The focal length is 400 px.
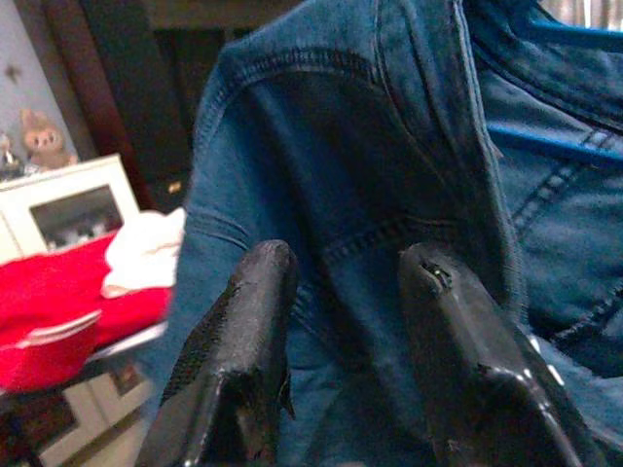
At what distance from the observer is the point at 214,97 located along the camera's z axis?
19.3 cm

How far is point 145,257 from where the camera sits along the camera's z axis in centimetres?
48.2

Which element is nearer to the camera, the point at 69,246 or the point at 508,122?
the point at 508,122

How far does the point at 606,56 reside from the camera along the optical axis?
7.14 inches

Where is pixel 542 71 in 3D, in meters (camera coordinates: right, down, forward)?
(0.109, -0.080, 0.188)

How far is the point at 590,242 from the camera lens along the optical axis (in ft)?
0.622

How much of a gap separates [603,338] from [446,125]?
0.139m

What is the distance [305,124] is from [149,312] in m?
0.307

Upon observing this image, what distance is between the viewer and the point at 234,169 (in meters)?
0.188

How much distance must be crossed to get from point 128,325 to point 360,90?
13.77 inches

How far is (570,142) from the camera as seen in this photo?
187 millimetres

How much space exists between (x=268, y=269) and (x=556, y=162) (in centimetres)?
17.3

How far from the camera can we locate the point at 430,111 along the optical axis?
0.126 meters

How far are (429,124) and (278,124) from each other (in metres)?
0.078

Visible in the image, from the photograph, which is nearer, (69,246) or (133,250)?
(133,250)

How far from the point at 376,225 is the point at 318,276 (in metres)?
0.041

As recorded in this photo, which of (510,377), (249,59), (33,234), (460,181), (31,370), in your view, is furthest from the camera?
(33,234)

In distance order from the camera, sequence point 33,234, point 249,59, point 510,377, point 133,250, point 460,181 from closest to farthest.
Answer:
point 510,377
point 460,181
point 249,59
point 133,250
point 33,234

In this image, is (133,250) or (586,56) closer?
(586,56)

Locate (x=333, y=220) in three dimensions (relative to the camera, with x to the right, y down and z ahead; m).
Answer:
(0.008, -0.008, 0.188)

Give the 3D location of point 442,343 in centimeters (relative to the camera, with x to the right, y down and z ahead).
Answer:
(2.2, 1.8, 6.8)

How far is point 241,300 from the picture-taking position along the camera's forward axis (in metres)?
0.071

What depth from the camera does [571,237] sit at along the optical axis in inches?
7.53
